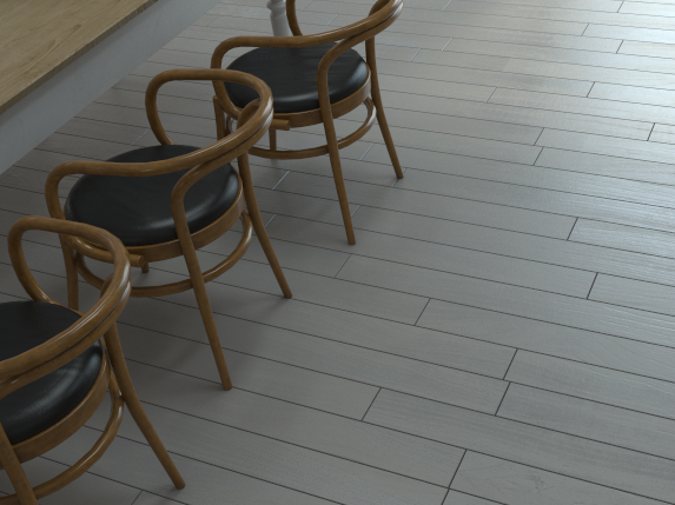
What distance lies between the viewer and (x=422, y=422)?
2.64 meters

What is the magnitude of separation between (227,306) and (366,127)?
71cm

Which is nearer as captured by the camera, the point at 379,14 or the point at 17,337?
the point at 17,337

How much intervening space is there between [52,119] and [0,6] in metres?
0.53

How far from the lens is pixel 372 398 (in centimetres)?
272

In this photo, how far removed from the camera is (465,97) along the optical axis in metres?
4.01

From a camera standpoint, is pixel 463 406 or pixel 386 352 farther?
pixel 386 352

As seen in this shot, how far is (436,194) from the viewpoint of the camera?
137 inches

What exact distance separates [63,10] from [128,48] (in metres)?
0.22

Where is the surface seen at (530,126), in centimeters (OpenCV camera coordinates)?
(70, -46, 378)

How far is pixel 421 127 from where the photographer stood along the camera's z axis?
3.85 m

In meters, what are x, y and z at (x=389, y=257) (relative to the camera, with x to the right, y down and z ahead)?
(0.16, 0.01, 3.21)

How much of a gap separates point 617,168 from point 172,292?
1.64 metres

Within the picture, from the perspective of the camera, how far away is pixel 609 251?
3139 mm

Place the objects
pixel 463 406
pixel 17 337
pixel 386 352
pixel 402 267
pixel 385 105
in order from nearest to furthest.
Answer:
pixel 17 337, pixel 463 406, pixel 386 352, pixel 402 267, pixel 385 105

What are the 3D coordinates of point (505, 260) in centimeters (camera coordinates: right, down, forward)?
(50, 2, 315)

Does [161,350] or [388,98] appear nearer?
[161,350]

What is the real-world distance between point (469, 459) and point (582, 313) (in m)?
0.63

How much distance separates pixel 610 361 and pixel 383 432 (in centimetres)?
64

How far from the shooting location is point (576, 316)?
115 inches

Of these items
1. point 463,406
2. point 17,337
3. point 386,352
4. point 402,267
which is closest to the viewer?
point 17,337

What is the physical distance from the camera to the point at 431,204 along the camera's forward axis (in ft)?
11.3

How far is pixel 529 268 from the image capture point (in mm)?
3104
